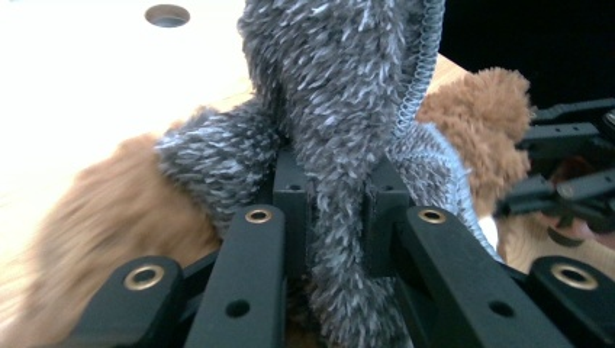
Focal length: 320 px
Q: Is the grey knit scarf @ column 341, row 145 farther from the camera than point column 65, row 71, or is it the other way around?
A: point column 65, row 71
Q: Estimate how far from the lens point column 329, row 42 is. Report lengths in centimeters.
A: 8.9 cm
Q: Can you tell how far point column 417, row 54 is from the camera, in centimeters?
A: 11.3 cm
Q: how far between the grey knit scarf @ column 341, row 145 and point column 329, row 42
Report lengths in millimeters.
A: 29 mm
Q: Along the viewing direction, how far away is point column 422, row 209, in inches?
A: 3.1 in
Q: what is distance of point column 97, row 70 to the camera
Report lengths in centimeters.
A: 28.9 cm
